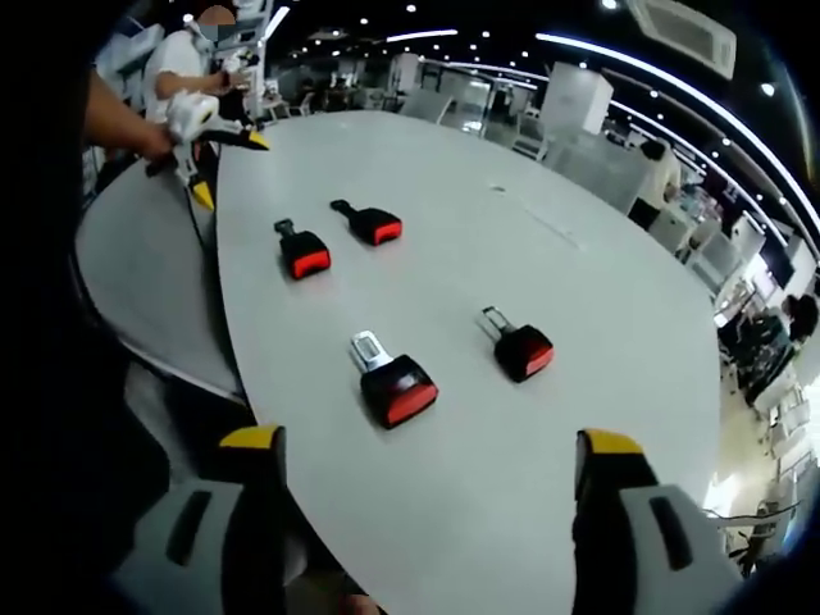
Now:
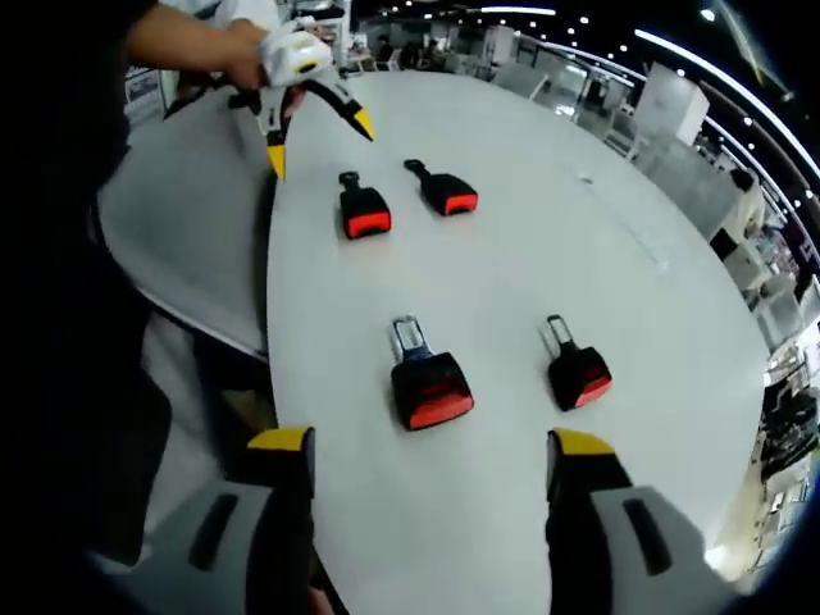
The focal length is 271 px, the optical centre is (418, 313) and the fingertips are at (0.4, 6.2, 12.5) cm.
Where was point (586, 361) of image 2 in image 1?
[525, 337]
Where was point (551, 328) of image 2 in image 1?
[488, 318]
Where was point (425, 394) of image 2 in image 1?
[395, 391]
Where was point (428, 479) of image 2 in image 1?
[417, 466]
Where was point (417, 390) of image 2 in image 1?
[386, 390]
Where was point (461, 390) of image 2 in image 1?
[425, 382]
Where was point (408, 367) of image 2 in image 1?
[373, 374]
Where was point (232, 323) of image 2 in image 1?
[204, 368]
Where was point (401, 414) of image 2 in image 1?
[377, 416]
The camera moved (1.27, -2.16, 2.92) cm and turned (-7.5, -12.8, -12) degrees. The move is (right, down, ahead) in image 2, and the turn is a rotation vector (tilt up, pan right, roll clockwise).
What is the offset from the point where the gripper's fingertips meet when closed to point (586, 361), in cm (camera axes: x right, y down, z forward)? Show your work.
Same point in image 1: (525, 337)
Lens distortion: too large to triangulate
Estimated depth: about 18.9 cm
Right of the camera: about 13.8 cm
Down from the camera: about 4.0 cm
From the fingertips = (right, down, depth) - fingertips = (13.8, 4.0, 18.9) - (0.4, 6.2, 12.5) = (13.4, -2.2, 6.4) cm
Between the fingers? no
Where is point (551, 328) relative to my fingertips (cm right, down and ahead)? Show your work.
Same point in image 1: (488, 318)
Lens distortion: small
Without the rotation = (488, 318) rotated by (7.5, 12.8, 12) degrees = (559, 304)
Parallax in y = 304 - 328 = -24 px
Pixels from centre = 304 - 313 = -9 px
Depth = (focal length * move down - pixels from centre * move ahead) / parallax = (271 * (-2.16) - (-9) * 2.92) / (-24) = (-585.36 - (-26.28)) / (-24) = -559.08 / (-24) = 23.3 cm
Right of the camera: about 12.5 cm
Down from the camera: about 1.5 cm
From the fingertips = (right, down, depth) - fingertips = (12.5, 1.5, 23.3) - (0.4, 6.2, 12.5) = (12.1, -4.7, 10.8) cm
Between the fingers? no
